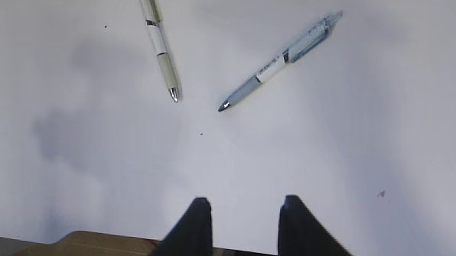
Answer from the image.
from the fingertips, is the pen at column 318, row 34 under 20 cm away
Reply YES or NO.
NO

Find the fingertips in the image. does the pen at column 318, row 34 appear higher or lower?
higher

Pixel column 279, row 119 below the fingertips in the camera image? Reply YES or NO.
NO

